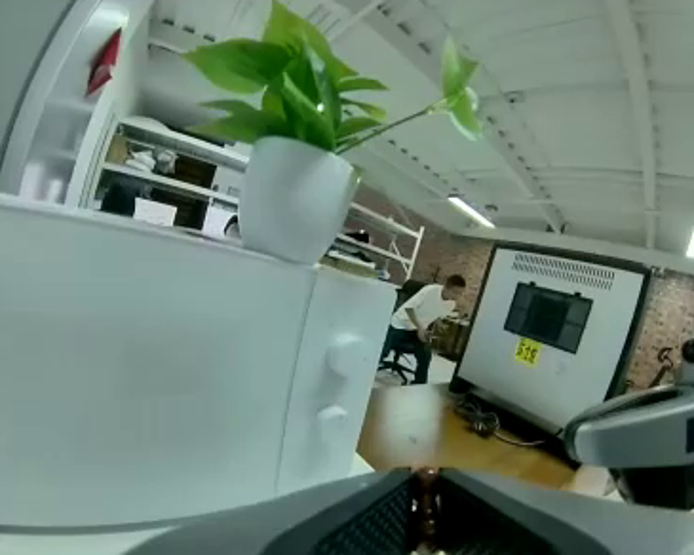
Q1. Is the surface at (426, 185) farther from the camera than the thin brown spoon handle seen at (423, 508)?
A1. Yes.

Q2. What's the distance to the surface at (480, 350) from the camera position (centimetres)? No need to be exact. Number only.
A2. 71

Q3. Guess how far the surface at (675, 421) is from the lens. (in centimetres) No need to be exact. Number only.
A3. 7

